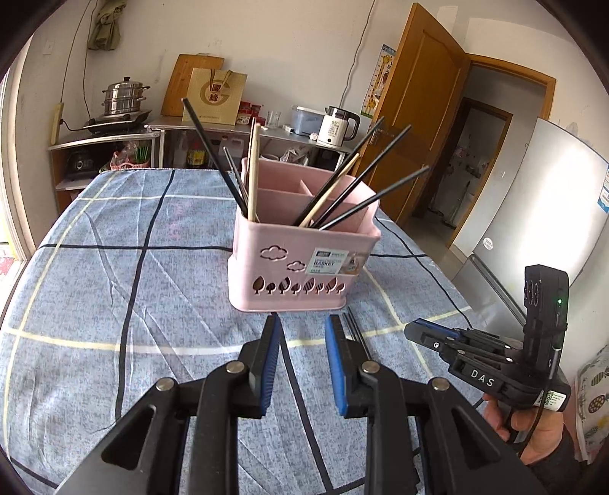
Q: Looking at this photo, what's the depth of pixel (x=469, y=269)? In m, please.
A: I'd estimate 0.894 metres.
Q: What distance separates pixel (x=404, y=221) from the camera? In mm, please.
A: The depth is 1961 millimetres.
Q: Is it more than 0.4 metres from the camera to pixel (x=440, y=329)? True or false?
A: false
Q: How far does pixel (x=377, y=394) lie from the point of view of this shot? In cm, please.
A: Estimated at 6.4 centimetres.
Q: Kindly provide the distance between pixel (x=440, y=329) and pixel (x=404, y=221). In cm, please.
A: It's about 199.1 centimetres.
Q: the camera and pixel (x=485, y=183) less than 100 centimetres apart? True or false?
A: false
